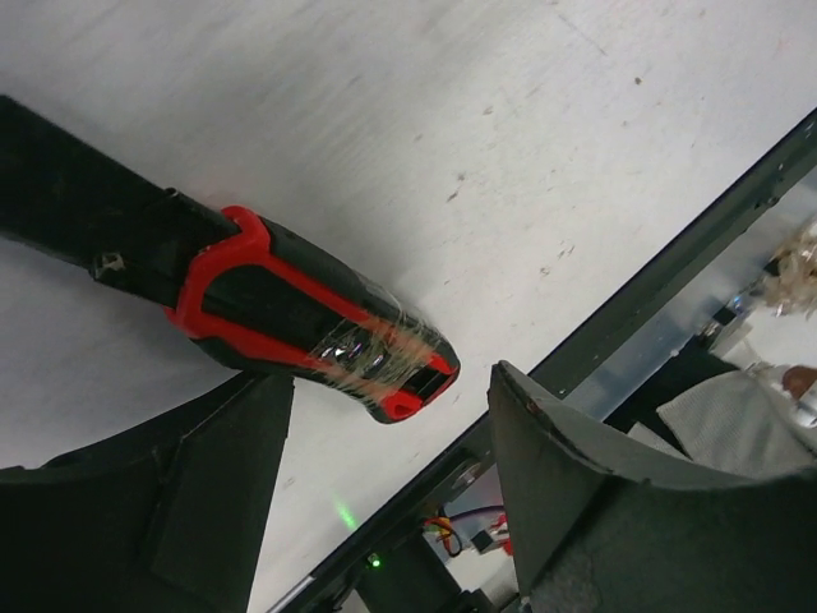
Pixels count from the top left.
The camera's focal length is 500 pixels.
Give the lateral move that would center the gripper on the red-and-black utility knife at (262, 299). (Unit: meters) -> left: 0.025 metres
